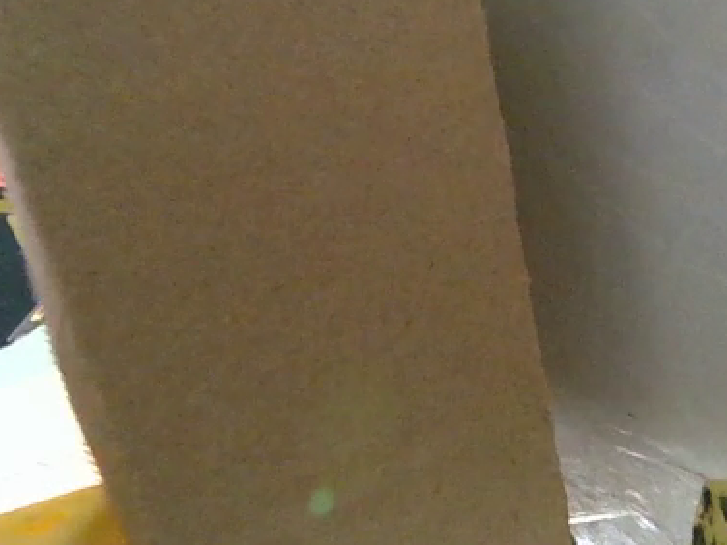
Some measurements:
Please tell me the depth of the surface at (416, 155) as seen from the camera. 7.8 centimetres
I wonder if the surface at (662, 292) is further away from the camera than the surface at (144, 410). Write 1 for yes and 0 for no. 1
depth from camera for the surface at (584, 219) 11.1 centimetres
Estimate, in the real 3D scene, the distance from the surface at (273, 205) to the surface at (584, 219). 5.6 centimetres
Can you tell how far the surface at (490, 283) is from the camera? 8.5 centimetres
